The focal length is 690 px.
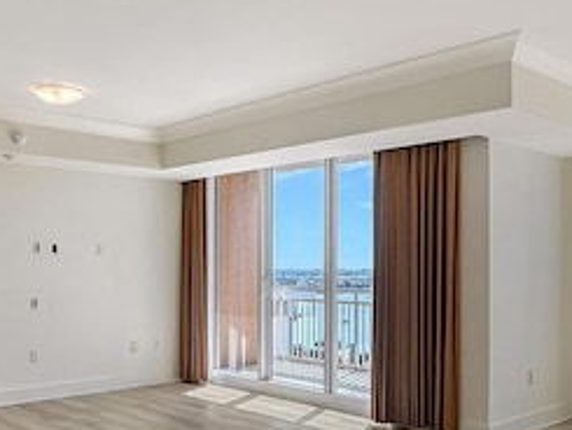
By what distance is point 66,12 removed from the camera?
3884 mm

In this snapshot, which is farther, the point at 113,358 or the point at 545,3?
the point at 113,358

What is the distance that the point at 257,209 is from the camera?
7.52 m

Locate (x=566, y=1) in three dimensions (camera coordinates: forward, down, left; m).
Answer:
(3.65, -1.10, -1.45)

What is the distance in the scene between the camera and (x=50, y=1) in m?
3.72

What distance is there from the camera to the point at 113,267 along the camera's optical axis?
7439 mm

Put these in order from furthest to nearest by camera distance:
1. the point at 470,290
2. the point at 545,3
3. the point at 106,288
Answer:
the point at 106,288 → the point at 470,290 → the point at 545,3

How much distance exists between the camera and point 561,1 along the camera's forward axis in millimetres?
3654

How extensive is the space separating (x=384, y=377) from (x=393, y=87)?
240 centimetres

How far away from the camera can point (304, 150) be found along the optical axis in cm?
598

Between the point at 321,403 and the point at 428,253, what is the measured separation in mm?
1901

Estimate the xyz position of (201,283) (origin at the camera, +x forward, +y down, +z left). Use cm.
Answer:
(772, 79, 94)

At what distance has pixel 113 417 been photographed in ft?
19.6

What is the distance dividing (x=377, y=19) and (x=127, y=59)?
5.77 ft

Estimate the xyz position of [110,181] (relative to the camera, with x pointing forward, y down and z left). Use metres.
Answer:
(7.49, -0.35, 1.88)

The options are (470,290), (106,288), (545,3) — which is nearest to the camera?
(545,3)

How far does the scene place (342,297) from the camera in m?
6.69

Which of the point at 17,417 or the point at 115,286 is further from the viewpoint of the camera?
the point at 115,286

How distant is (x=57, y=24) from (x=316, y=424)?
145 inches

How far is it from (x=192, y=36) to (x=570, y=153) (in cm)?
352

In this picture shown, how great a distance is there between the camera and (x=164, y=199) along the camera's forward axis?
7.94 metres

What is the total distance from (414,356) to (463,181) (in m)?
1.47
